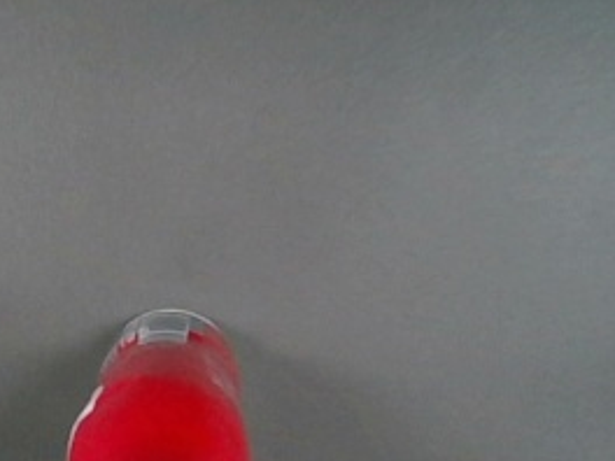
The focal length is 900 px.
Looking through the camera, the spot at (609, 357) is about 38.0cm away.
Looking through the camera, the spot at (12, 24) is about 33.3cm away.
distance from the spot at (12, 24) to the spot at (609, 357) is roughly 26.9cm
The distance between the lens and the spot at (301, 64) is 35.1cm.
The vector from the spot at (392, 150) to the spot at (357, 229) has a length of 3.3cm.
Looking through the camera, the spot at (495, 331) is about 37.2cm away.
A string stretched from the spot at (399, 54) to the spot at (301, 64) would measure 3.7cm.
